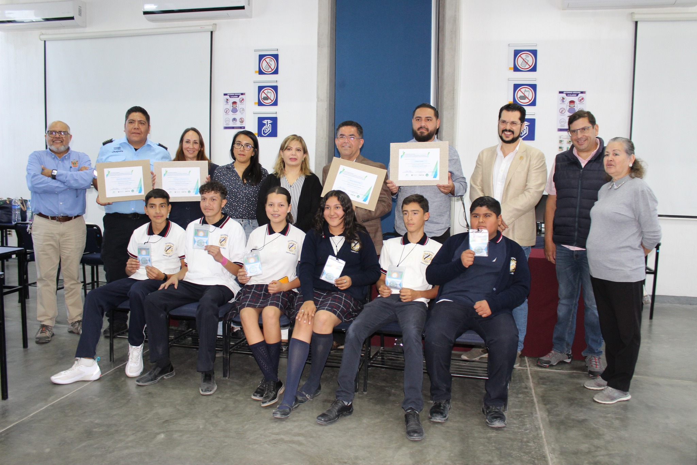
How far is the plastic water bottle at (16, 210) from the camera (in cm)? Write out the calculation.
Edges: (15, 198), (15, 222)
Real size ≈ 29.8 cm
Apparent size = 222 - 198 = 24 px
Focal length ≈ 470 px
Distance from the camera = focal length · real size / apparent size = 470 · 29.8 / 24 = 583.6 cm
